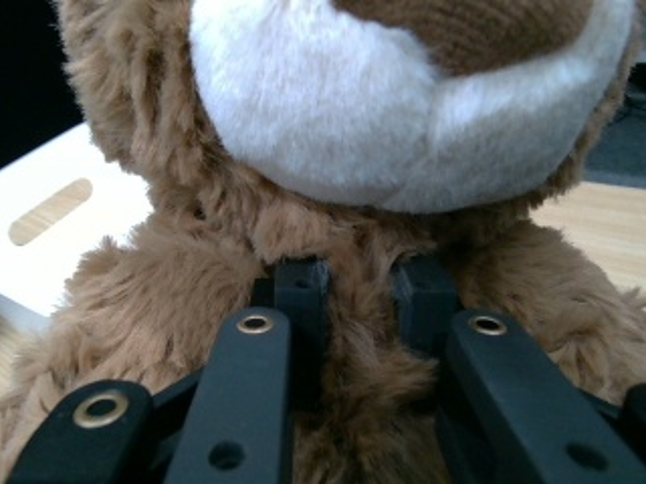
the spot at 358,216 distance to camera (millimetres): 94
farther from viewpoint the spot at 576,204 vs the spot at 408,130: spot at 576,204
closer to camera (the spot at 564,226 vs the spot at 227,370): spot at 227,370
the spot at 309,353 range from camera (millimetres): 81
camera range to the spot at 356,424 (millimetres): 83
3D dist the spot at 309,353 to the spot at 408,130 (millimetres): 44
